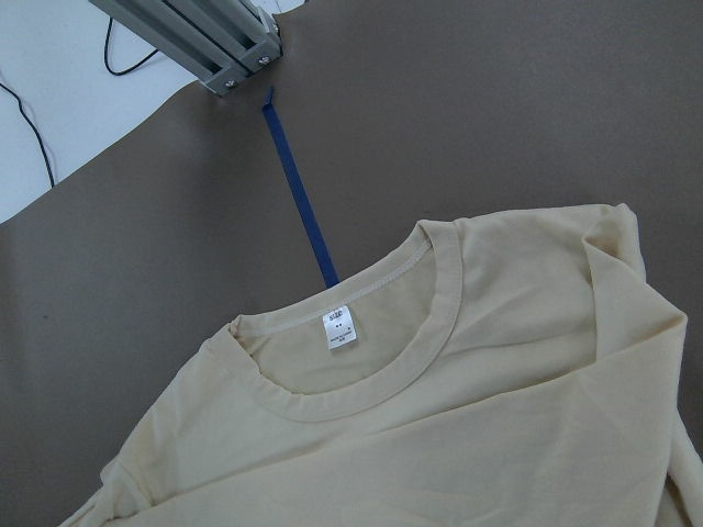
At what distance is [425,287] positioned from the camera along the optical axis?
321 millimetres

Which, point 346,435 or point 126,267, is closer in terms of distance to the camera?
point 346,435

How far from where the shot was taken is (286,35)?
39.6 centimetres

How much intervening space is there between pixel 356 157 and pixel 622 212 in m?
0.17

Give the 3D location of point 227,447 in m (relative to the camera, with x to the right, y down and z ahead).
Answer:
(-0.089, 0.133, 0.363)

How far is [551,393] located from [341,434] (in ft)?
0.44

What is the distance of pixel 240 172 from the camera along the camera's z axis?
0.40m

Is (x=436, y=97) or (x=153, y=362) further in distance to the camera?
(x=153, y=362)

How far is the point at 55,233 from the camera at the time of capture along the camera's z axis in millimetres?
475

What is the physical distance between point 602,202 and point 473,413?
14.1 centimetres

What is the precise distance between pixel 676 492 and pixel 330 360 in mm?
202

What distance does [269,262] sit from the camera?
1.229ft

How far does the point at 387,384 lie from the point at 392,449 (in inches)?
1.52

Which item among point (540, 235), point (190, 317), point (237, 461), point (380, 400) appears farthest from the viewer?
point (190, 317)

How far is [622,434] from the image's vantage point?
24.7 cm

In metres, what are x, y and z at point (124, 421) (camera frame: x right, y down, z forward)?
(-0.184, 0.129, 0.409)

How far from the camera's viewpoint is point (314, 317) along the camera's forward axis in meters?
0.35

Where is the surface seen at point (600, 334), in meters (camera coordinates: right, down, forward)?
(0.130, 0.038, 0.267)

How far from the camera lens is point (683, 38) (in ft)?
0.93

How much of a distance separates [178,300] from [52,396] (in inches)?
6.27

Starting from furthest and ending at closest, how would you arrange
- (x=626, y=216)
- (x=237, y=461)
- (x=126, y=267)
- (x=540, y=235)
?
(x=126, y=267), (x=237, y=461), (x=540, y=235), (x=626, y=216)

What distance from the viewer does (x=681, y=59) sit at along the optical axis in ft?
0.93

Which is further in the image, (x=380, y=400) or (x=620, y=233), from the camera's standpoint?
(x=380, y=400)
